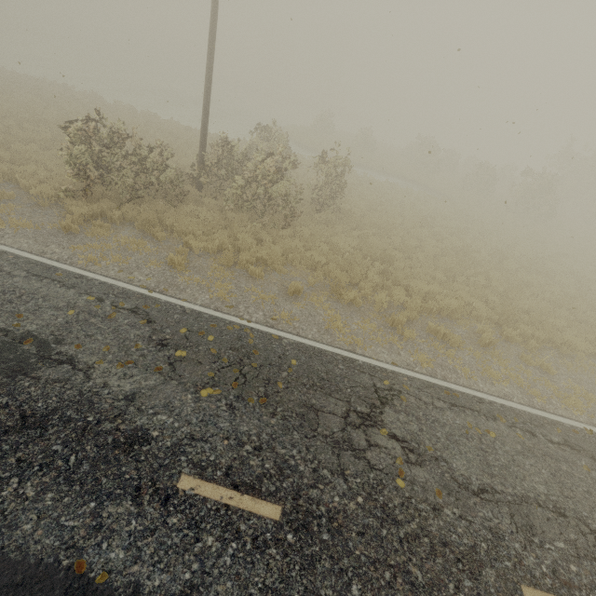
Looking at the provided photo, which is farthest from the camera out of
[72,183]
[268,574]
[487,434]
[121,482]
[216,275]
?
[72,183]

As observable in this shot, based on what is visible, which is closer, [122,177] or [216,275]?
[216,275]

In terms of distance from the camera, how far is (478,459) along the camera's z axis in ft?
18.4

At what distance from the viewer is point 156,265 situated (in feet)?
27.9

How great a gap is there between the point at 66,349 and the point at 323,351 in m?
5.13

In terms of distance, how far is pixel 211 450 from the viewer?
467 centimetres

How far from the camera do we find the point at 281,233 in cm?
1145

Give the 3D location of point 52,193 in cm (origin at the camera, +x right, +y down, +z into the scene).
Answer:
(-794, -339, 965)

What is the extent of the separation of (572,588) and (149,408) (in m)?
6.84

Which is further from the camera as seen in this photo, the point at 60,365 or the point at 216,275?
the point at 216,275

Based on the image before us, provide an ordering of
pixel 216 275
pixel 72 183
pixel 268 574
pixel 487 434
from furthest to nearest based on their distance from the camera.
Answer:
pixel 72 183, pixel 216 275, pixel 487 434, pixel 268 574

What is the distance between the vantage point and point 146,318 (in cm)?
662

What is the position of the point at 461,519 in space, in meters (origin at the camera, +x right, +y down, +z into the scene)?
(2.56, 3.47, 4.67)

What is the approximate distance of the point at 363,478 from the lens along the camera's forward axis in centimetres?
484

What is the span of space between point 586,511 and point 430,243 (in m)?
10.5

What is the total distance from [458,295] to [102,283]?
1075cm

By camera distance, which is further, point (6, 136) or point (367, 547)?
point (6, 136)

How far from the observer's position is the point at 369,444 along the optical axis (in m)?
5.33

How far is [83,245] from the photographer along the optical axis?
846 centimetres

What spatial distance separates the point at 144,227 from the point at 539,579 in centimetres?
1189
